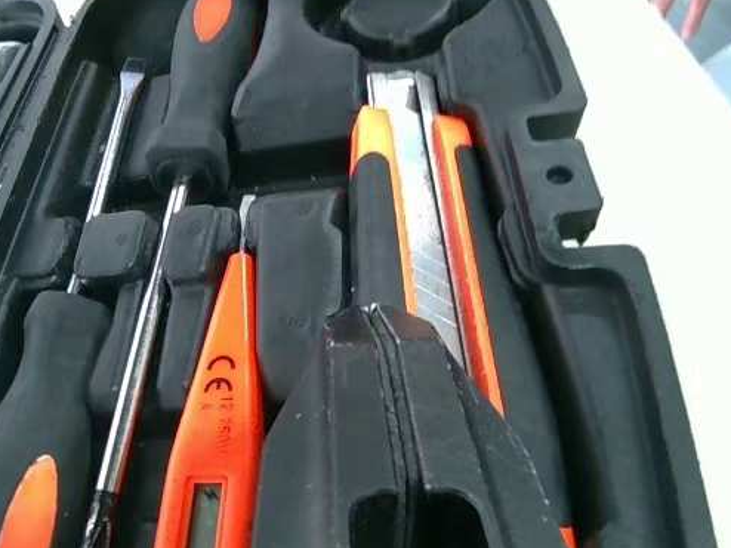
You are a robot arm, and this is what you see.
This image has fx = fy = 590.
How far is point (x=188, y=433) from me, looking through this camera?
0.105 meters
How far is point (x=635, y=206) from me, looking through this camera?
0.149 meters
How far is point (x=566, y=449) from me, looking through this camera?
0.097 meters
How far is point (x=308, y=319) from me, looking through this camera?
0.115 meters
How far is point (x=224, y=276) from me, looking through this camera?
0.128 meters
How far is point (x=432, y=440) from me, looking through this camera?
0.062 meters
